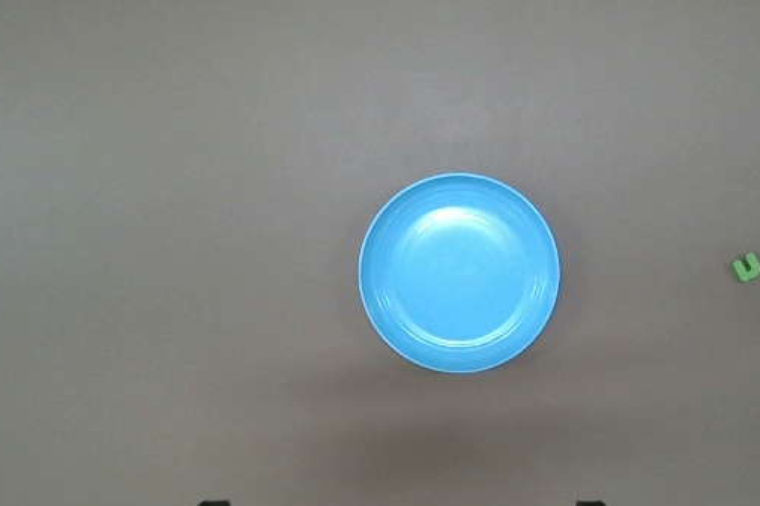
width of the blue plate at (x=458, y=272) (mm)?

197 millimeters.

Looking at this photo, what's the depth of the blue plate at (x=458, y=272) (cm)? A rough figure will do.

59 centimeters.

